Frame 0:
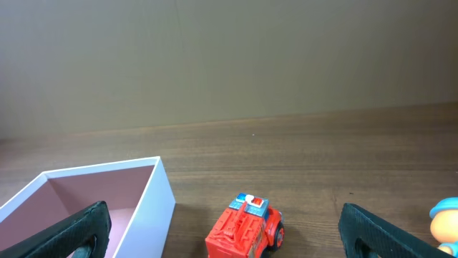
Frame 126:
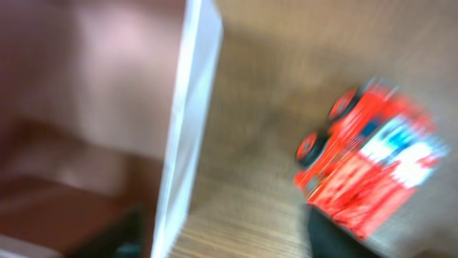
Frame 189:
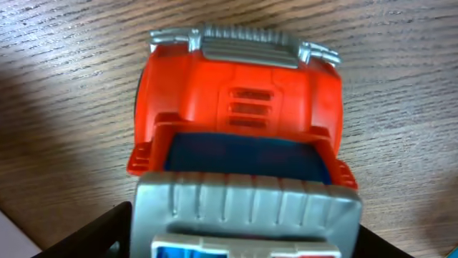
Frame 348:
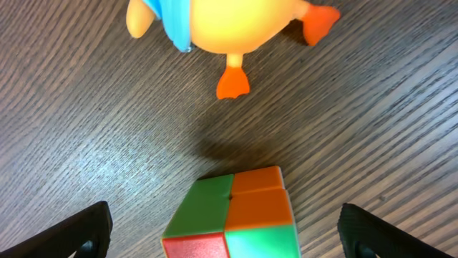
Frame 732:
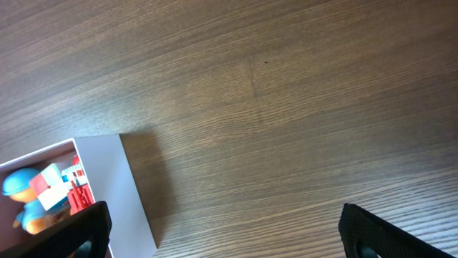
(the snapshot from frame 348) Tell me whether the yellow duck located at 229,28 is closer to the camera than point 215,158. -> yes
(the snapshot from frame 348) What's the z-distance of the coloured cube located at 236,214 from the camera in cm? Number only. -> 9.1
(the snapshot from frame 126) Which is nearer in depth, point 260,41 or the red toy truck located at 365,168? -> red toy truck located at 365,168
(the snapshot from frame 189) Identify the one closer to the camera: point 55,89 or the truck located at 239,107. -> truck located at 239,107
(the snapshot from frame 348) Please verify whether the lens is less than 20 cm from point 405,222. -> yes
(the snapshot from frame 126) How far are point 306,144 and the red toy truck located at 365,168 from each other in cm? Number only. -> 5.6
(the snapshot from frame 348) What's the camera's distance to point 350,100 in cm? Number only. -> 11.2
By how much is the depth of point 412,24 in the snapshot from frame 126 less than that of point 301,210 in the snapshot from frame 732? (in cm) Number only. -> 14.0
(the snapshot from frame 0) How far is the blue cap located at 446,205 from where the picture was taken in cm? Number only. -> 24.9
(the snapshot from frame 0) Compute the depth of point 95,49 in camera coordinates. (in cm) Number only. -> 61.2
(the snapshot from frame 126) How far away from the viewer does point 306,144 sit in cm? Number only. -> 19.4
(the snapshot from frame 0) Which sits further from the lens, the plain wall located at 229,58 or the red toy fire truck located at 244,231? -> plain wall
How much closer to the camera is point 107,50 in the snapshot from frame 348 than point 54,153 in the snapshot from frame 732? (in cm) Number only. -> 19.9
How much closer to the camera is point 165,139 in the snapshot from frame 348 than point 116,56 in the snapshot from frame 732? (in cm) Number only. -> 22.5
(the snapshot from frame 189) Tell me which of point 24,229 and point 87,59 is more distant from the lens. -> point 24,229
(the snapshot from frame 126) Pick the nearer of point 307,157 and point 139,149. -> point 307,157
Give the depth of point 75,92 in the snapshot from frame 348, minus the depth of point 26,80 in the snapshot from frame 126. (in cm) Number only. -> -9.6
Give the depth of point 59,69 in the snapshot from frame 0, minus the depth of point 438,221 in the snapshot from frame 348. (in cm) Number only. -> 53.5
